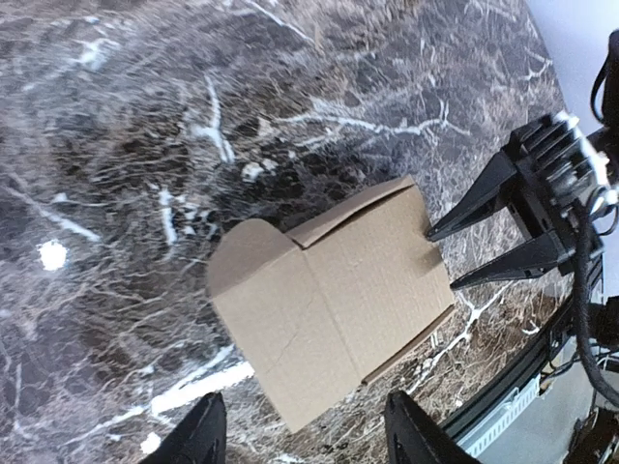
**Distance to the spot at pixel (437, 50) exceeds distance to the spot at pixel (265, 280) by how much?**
~13.9 cm.

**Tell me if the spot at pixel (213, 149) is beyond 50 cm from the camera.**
No.

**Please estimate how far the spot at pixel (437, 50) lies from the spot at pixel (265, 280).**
~32.3 cm.

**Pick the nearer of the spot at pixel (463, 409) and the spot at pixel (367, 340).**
The spot at pixel (367, 340).

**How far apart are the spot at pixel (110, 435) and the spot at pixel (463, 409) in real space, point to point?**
~38.7 cm.

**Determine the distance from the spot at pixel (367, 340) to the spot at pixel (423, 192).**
~16.4 cm.

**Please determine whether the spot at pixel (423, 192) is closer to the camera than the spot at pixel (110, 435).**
No.

